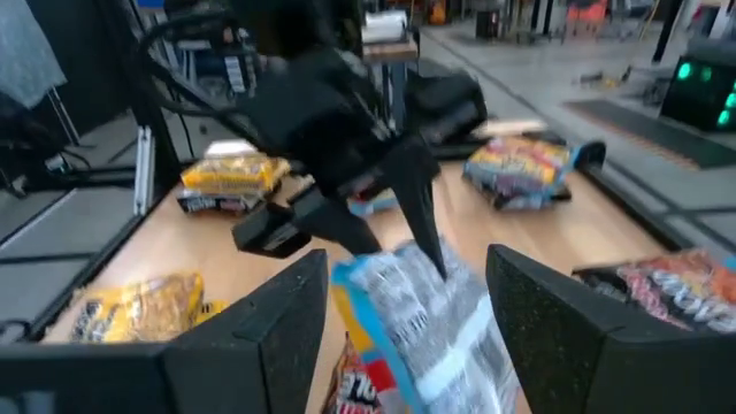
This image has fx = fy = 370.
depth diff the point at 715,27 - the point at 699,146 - 548 mm.
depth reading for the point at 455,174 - 638 mm.
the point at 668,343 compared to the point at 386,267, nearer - The point at 668,343.
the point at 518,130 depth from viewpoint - 751 mm.
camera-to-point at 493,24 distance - 5132 mm.
